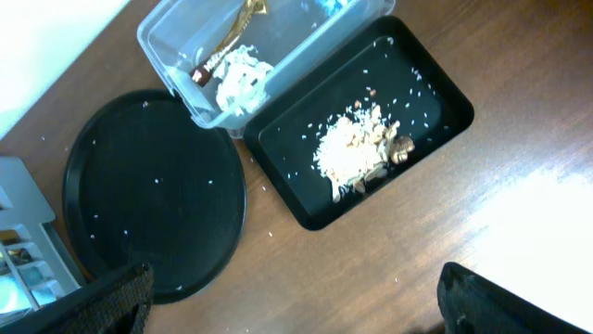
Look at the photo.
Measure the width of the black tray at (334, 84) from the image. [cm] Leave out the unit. 19.2
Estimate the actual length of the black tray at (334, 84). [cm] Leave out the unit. 27.7
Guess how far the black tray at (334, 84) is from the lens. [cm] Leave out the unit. 44.9
